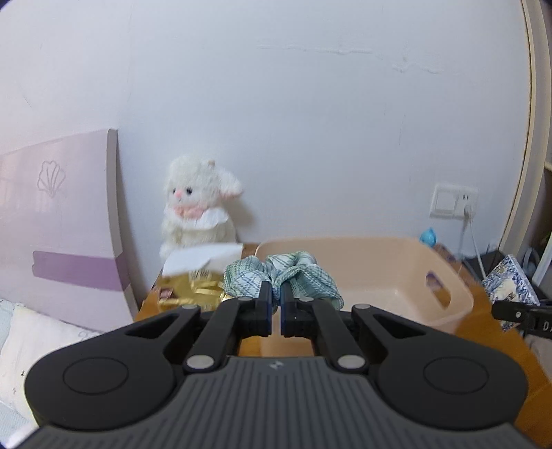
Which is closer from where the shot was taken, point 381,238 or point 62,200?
point 381,238

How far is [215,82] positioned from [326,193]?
1.140 ft

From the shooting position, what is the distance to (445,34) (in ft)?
1.302

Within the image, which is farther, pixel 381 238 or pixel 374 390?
pixel 381 238

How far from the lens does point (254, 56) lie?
442 mm

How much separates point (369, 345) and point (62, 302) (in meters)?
0.846

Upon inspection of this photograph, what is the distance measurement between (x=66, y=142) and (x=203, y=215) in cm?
41.4

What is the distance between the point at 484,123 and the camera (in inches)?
19.51

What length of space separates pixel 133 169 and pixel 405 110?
2.127 ft

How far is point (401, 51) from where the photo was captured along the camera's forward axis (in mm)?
432

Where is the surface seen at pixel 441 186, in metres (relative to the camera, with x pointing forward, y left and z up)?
(0.576, -0.436, 0.100)

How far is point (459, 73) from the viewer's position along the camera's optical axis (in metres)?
0.441

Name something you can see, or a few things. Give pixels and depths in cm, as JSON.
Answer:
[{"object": "white plush lamb", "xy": [197, 214], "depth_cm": 46.2}, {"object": "green plaid cloth", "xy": [304, 273], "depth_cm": 14.8}, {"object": "purple board", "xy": [59, 214], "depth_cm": 47.5}, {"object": "gold tissue pack", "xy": [193, 287], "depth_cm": 36.6}, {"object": "beige bin", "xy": [397, 263], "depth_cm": 43.8}]

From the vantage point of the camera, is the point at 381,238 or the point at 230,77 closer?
the point at 381,238

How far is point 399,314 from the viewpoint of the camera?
0.395m

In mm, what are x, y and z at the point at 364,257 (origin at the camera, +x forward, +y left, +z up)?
(430, -152, -58)

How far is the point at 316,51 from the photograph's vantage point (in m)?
0.440

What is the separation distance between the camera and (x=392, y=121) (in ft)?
1.660
